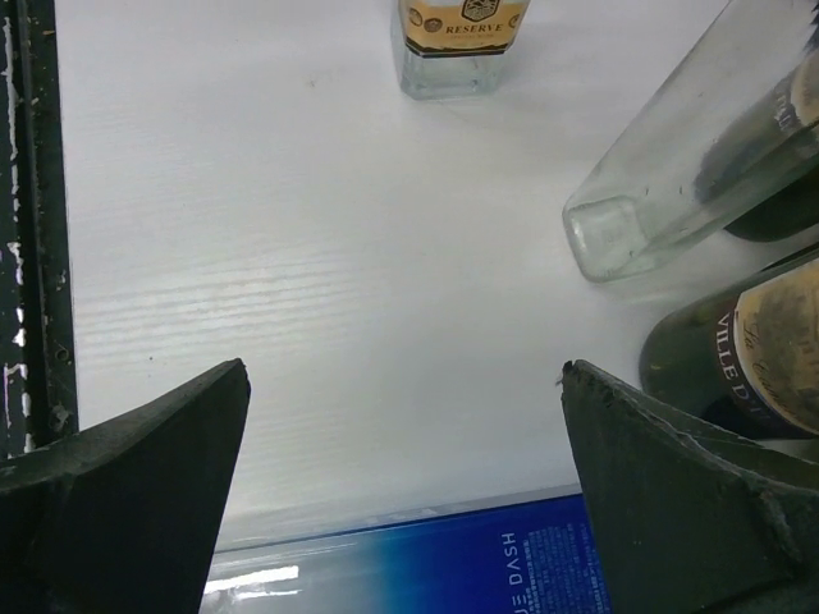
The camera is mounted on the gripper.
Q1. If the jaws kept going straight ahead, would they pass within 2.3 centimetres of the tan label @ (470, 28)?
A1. no

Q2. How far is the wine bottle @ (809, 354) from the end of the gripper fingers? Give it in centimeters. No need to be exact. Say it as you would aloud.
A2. fourteen centimetres

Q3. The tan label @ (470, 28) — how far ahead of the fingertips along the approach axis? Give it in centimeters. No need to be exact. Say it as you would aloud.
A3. twenty-one centimetres

